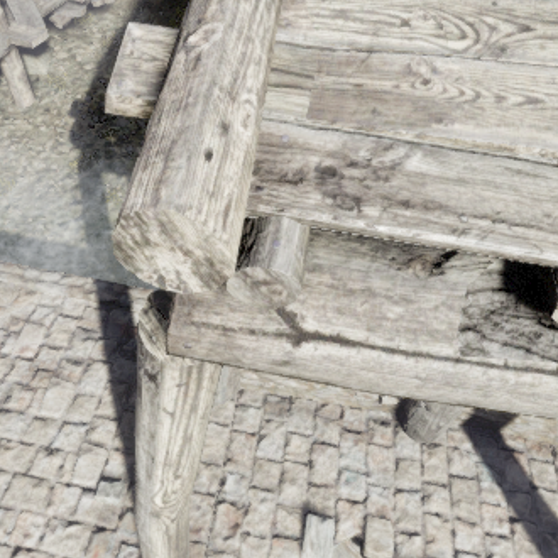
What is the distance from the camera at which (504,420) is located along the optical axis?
6.95 metres

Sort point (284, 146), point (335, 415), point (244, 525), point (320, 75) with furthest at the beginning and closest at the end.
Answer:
point (335, 415), point (244, 525), point (320, 75), point (284, 146)

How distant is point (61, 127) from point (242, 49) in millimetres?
10176

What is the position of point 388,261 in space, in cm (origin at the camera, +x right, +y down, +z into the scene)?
(40, -8, 204)

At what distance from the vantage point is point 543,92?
6.78 ft

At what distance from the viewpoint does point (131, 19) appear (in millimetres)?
12461

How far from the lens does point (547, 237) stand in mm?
1863

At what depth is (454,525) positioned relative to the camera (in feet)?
21.3

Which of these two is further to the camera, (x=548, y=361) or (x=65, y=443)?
(x=65, y=443)

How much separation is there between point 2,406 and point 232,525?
3.07 m

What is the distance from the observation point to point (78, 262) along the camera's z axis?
9.34 meters

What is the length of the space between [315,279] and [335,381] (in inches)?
16.3

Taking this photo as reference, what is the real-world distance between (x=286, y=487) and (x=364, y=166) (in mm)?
5340

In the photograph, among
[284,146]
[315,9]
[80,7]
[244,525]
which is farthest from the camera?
[80,7]

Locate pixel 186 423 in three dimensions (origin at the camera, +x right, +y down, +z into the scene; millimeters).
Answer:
(-468, 709, 2801)

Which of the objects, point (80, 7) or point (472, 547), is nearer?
point (472, 547)

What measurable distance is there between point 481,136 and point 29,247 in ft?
29.8

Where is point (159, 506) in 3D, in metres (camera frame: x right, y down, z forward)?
(-0.81, 1.50, 3.80)

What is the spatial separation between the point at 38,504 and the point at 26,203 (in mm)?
5820

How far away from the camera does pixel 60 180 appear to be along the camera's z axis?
10.2 m

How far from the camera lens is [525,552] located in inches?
253

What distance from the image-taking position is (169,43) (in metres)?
2.15

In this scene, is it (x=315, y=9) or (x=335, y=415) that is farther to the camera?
(x=335, y=415)
